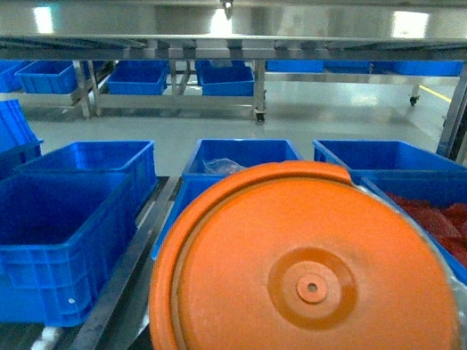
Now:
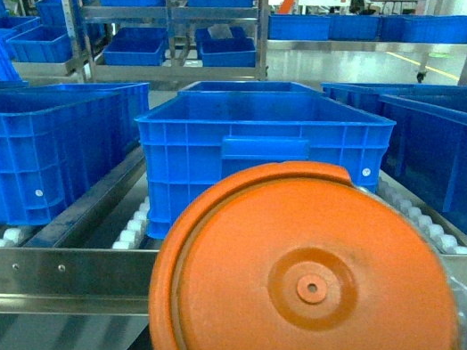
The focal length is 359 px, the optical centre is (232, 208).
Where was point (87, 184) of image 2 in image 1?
[106, 272]
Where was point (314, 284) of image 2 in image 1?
moved
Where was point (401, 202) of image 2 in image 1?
hidden
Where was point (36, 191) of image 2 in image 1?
[69, 300]
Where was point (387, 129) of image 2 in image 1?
hidden
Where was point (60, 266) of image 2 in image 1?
out of view
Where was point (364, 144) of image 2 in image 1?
hidden
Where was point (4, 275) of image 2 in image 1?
out of view
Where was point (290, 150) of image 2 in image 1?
hidden
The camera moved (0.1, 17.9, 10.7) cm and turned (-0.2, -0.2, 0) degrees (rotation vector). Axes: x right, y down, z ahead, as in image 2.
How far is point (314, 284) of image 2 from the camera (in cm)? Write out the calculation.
Same point in image 1: it moved, so can't triangulate
Estimated depth ≈ 7.4 cm
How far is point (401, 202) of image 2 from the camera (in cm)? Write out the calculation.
Same point in image 1: hidden, so can't triangulate
Estimated depth ≈ 63.9 cm
